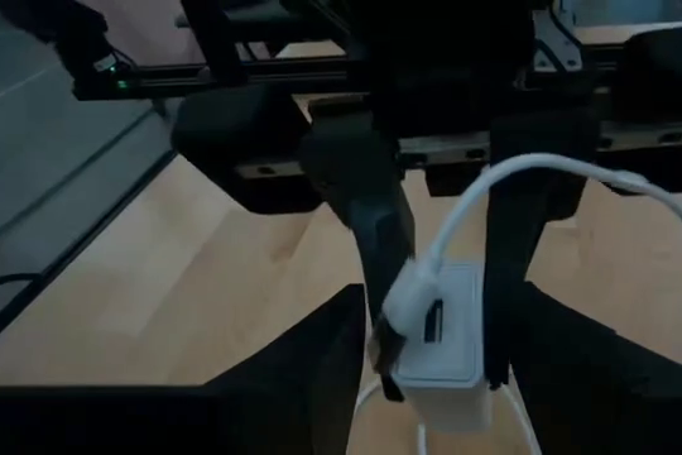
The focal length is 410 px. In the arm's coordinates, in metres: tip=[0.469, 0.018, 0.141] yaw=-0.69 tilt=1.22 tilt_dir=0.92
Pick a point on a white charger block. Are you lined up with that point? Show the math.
White charger block: at (437, 373)
Going straight down, the gripper lands at: (433, 297)
Error right in the picture ≈ 0.000 m
Error up in the picture ≈ -0.019 m
Picture right, in the arm's axes = (cos(yaw), sin(yaw)) = (cos(-0.69), sin(-0.69)) = (0.771, -0.637)
Picture up, in the arm's axes = (-sin(yaw), cos(yaw)) = (0.637, 0.771)
Move = error right × picture right + error up × picture up = 0.000 × (0.771, -0.637) + (-0.019) × (0.637, 0.771) = (-0.012, -0.015) m
Goal = tip + move = (0.469, 0.018) + (-0.012, -0.015) = (0.457, 0.003) m
Length of the move = √((-0.012)² + (-0.015)²) = 0.019 m
Lined up (within 0.02 m)? 0.019 < 0.02, so yes
